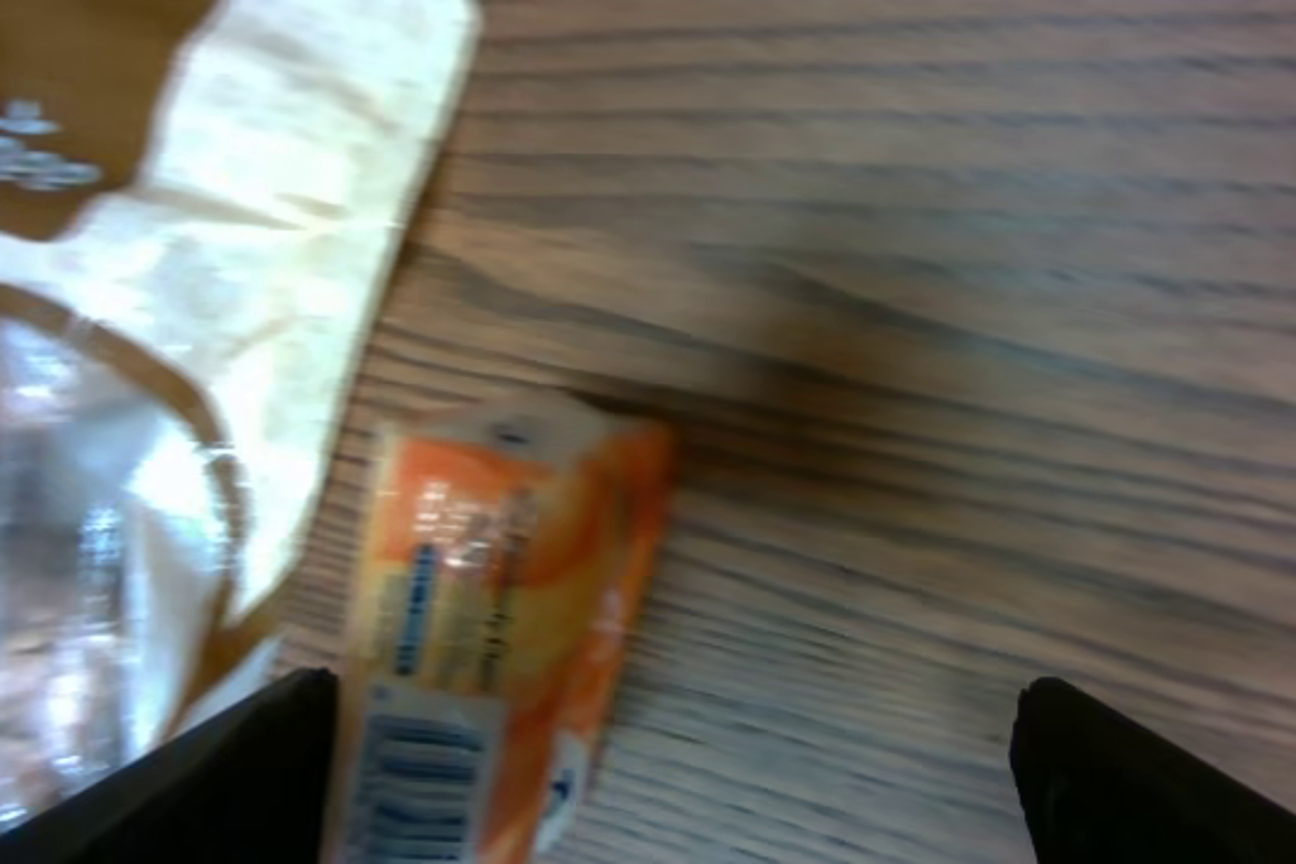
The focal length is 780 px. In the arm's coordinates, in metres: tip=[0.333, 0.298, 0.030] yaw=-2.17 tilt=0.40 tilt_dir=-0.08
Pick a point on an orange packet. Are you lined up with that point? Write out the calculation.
Orange packet: at (524, 483)
Spot straight below the gripper: (728, 619)
Gap right in the picture ≈ -0.014 m
Gap up in the picture ≈ 0.031 m
Picture right, in the arm's axes = (cos(yaw), sin(yaw)) = (cos(-2.17), sin(-2.17)) = (-0.564, -0.826)
Picture up, in the arm's axes = (-sin(yaw), cos(yaw)) = (0.826, -0.564)
Move = gap right × picture right + gap up × picture up = -0.014 × (-0.564, -0.826) + 0.031 × (0.826, -0.564) = (0.034, -0.006) m
New position = tip + move = (0.333, 0.298) + (0.034, -0.006) = (0.367, 0.292) m
Length of the move = √(0.034² + (-0.006)²) = 0.035 m
Lined up (within 0.02 m)? 0.035 ≥ 0.02, so no
